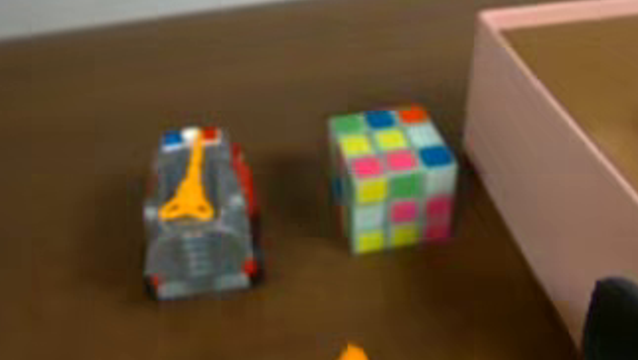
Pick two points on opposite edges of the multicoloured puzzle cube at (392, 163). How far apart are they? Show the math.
Physical span ≈ 7.7 cm
Edges: (383, 108), (406, 243)
Span in pixels = √((406 - 383)² + (243 - 108)²) = 137 px
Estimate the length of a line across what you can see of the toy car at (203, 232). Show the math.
Physical span ≈ 8.5 cm
Edges: (203, 129), (203, 293)
Span in pixels = 293 - 129 = 164 px
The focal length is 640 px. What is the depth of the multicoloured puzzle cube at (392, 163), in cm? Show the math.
Depth = focal length × physical span / span in pixels = 640 × 7.7 / 137 = 36.0 cm
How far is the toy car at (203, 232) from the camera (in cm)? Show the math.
Depth = focal length × physical span / span in pixels = 640 × 8.5 / 164 = 33.2 cm
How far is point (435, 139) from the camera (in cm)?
35.5
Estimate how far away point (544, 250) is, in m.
0.33
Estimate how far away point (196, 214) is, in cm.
29.7
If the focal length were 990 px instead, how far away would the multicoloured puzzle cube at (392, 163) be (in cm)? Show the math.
Depth = focal length × physical span / span in pixels = 990 × 7.7 / 137 = 55.6 cm
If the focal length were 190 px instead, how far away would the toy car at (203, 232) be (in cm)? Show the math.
Depth = focal length × physical span / span in pixels = 190 × 8.5 / 164 = 9.8 cm
